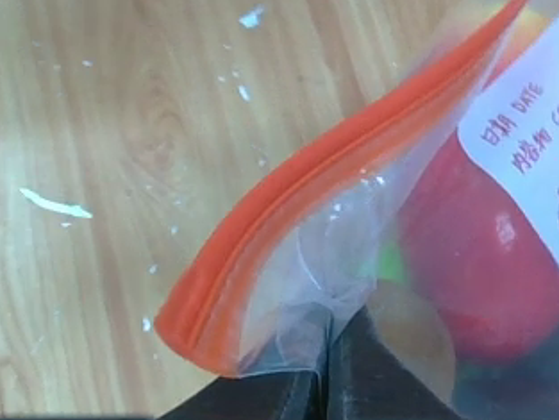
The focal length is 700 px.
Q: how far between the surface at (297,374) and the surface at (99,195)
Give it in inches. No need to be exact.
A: My estimate is 11 in.
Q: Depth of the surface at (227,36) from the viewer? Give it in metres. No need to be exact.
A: 0.37 m from the camera.
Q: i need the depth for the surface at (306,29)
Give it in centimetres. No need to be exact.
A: Its depth is about 37 cm.
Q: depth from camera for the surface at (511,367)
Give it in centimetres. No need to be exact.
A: 16 cm.
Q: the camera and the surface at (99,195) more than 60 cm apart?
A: no
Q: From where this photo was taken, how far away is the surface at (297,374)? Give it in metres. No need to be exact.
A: Roughly 0.10 m.
